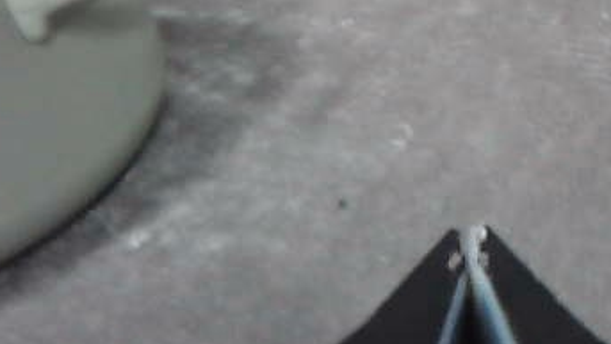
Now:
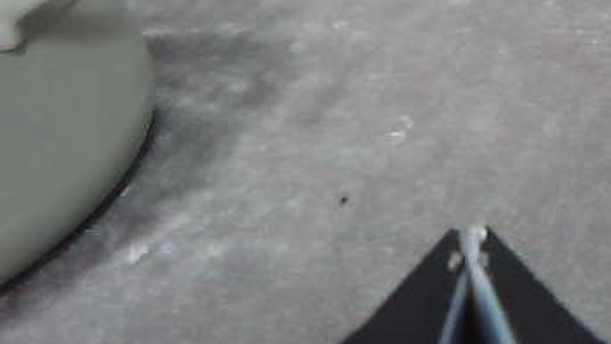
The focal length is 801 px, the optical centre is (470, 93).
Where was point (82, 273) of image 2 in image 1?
[85, 255]
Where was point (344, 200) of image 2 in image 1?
[343, 204]
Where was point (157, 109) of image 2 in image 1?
[164, 96]
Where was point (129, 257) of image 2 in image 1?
[130, 242]
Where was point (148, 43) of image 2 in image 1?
[158, 27]
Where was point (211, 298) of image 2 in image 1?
[209, 291]
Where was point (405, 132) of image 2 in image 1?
[405, 141]
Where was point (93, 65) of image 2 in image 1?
[111, 54]
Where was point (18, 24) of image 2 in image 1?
[47, 17]
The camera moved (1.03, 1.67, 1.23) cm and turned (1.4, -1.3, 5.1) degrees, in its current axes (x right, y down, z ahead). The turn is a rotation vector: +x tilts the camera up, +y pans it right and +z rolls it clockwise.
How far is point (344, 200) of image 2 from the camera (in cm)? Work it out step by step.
Match in image 1: (343, 204)
Lens distortion: small
Corrected for the turn = (343, 204) rotated by (-1.4, 1.3, -5.1) degrees = (372, 234)
Shift in y = 234 - 200 = 34 px
Pixels from centre = 234 - 93 = 141 px
Depth = (focal length * move down - pixels from centre * move ahead) / shift = (801 * 1.67 - 141 * 1.23) / 34 = (1337.67 - 173.43) / 34 = 1164.24 / 34 = 34.2 cm
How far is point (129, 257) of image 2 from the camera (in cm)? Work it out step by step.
Match in image 1: (130, 242)
Lens distortion: small
Corrected for the turn = (130, 242) rotated by (-1.4, 1.3, -5.1) degrees = (165, 290)
Shift in x = 165 - 129 = 36 px
Pixels from centre = 165 - 470 = -305 px
Depth = (focal length * move right - pixels from centre * move ahead) / shift = (801 * 1.03 - (-305) * 1.23) / 36 = (825.03 - (-375.15)) / 36 = 1200.18 / 36 = 33.3 cm
